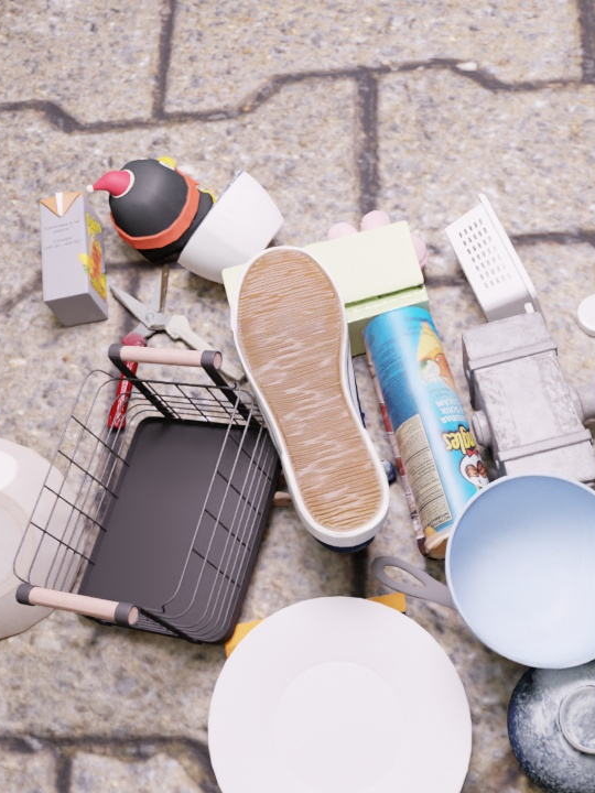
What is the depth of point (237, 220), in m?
0.998
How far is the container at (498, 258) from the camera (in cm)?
97.9
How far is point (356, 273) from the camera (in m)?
0.937
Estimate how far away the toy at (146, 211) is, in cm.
105.8
